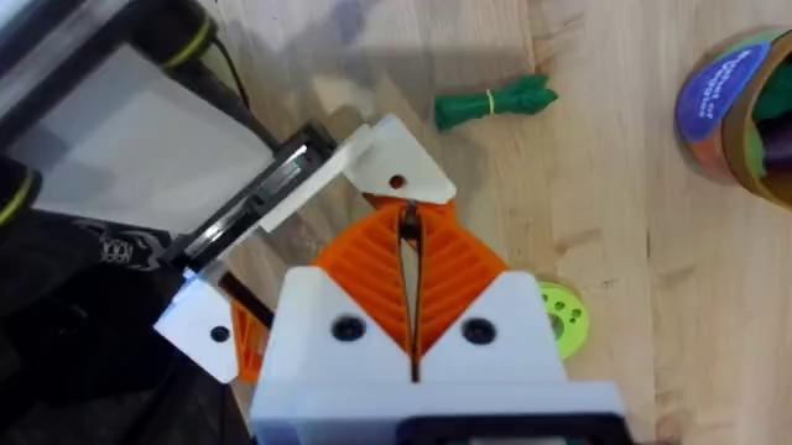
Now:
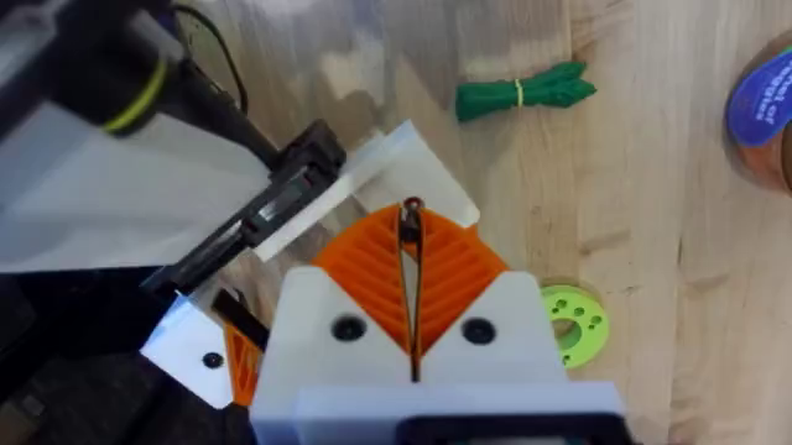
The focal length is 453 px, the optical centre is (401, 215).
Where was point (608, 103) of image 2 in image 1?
[570, 110]
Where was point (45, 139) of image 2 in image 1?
[114, 85]
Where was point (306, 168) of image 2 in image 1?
[304, 147]
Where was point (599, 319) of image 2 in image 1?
[579, 313]
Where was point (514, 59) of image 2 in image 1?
[484, 73]
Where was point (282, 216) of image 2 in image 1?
[284, 190]
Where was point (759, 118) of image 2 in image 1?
[701, 115]
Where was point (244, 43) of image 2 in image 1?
[242, 66]
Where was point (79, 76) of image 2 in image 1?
[153, 25]
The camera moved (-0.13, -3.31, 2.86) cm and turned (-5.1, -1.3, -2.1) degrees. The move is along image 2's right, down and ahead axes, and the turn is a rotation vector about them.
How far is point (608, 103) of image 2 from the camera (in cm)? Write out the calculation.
In image 1: (570, 110)
Lens distortion: small
Corrected for the turn = (570, 110) rotated by (5.1, 1.3, 2.1) degrees = (591, 72)
Disparity in y = 72 - 103 = -31 px
Pixels from centre = 72 - 215 = -143 px
Depth = (focal length * move down - pixels from centre * move ahead) / disparity = (453 * (-3.31) - (-143) * 2.86) / (-31) = (-1499.43 - (-408.98)) / (-31) = -1090.45 / (-31) = 35.2 cm
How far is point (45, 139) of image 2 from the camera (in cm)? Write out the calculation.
In image 1: (114, 85)
Lens distortion: small
Corrected for the turn = (114, 85) rotated by (5.1, 1.3, 2.1) degrees = (125, 32)
Disparity in y = 32 - 139 = -107 px
Pixels from centre = 32 - 215 = -183 px
Depth = (focal length * move down - pixels from centre * move ahead) / disparity = (453 * (-3.31) - (-183) * 2.86) / (-107) = (-1499.43 - (-523.38)) / (-107) = -976.05 / (-107) = 9.1 cm
